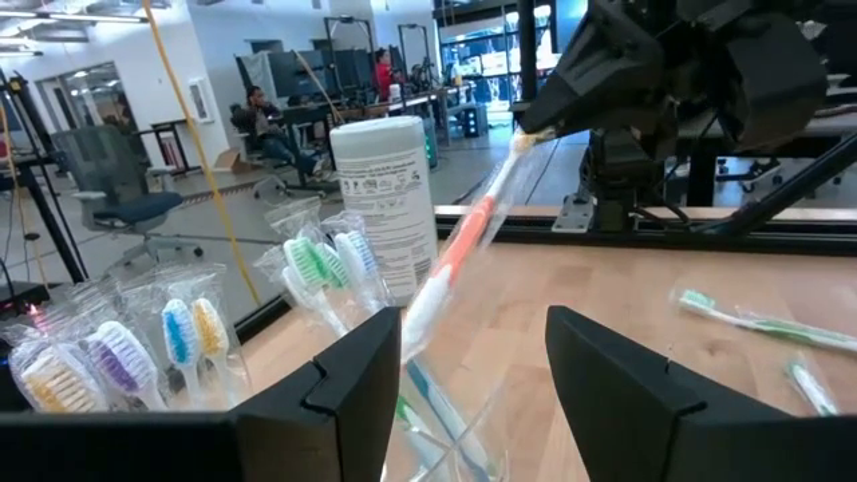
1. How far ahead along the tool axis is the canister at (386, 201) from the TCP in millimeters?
365
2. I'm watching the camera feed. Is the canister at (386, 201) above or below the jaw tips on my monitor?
above
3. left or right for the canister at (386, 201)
left
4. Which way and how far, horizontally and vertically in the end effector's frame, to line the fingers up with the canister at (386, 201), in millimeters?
left: 61, down: 62
